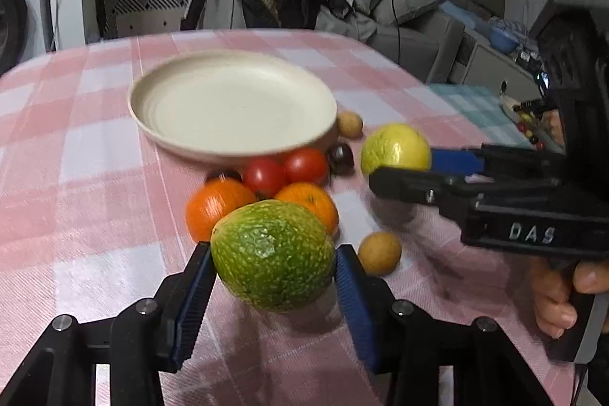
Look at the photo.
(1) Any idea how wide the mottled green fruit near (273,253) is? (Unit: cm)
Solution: 4.6 cm
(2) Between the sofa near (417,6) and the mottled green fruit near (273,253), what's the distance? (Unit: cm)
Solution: 165.8 cm
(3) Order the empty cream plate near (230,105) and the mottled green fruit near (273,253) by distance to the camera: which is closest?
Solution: the mottled green fruit
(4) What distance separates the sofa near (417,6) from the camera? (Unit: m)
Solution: 1.256 m
